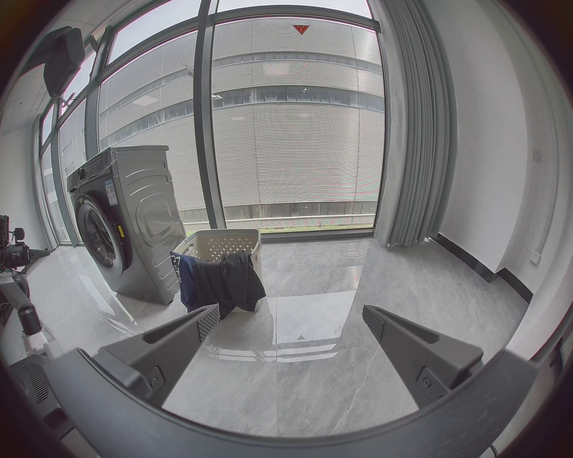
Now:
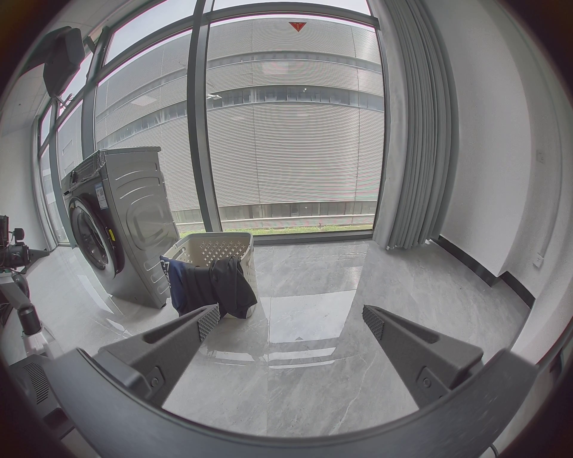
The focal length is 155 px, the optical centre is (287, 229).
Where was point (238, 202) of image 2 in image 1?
[238, 202]
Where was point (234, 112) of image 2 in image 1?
[235, 112]
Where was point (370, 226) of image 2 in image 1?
[370, 225]
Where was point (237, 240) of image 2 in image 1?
[244, 237]
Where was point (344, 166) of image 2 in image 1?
[343, 166]
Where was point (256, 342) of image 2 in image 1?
[264, 335]
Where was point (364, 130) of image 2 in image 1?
[363, 130]
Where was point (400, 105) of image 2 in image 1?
[399, 107]
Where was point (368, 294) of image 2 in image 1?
[370, 288]
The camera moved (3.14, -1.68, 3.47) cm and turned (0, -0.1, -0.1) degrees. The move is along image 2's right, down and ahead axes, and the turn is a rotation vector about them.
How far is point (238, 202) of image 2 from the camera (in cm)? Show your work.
Same point in image 1: (238, 202)
Lens distortion: small
Corrected for the turn = (238, 202) rotated by (0, 0.1, 0.1) degrees = (238, 202)
Shift in x = 238 − 238 = 0 px, too small to triangulate
Depth ≈ 125.4 cm
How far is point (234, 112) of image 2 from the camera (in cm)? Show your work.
Same point in image 1: (235, 112)
Lens distortion: too large to triangulate
Depth ≈ 95.3 cm
